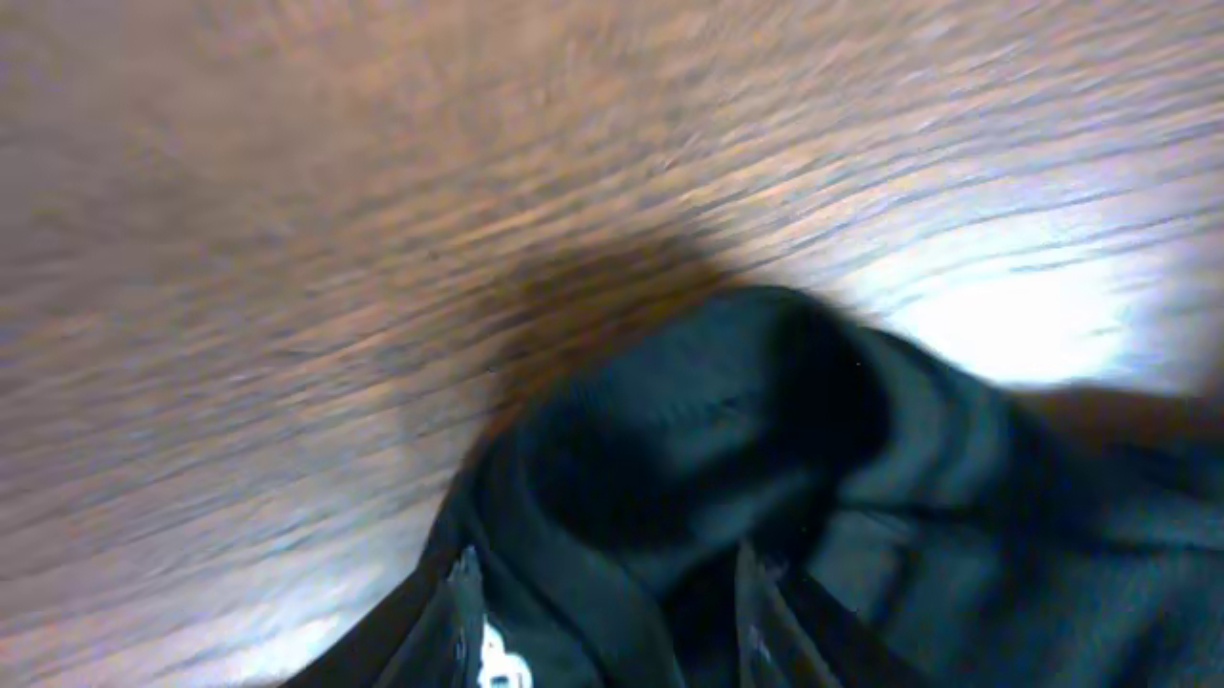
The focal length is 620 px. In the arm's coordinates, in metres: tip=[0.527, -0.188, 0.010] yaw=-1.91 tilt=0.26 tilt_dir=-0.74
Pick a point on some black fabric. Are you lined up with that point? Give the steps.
Black fabric: at (987, 557)
Spot straight below the gripper: (604, 545)
Gap right in the picture ≈ 0.062 m
Gap up in the picture ≈ -0.002 m
Picture right, in the arm's axes = (cos(yaw), sin(yaw)) = (cos(-1.91), sin(-1.91)) = (-0.333, -0.943)
Picture up, in the arm's axes = (-sin(yaw), cos(yaw)) = (0.943, -0.333)
Move = gap right × picture right + gap up × picture up = 0.062 × (-0.333, -0.943) + (-0.002) × (0.943, -0.333) = (-0.023, -0.058) m
Goal = tip + move = (0.527, -0.188) + (-0.023, -0.058) = (0.504, -0.246) m
Distance to move = √((-0.023)² + (-0.058)²) = 0.062 m
Lined up (within 0.02 m)? 0.062 ≥ 0.02, so no
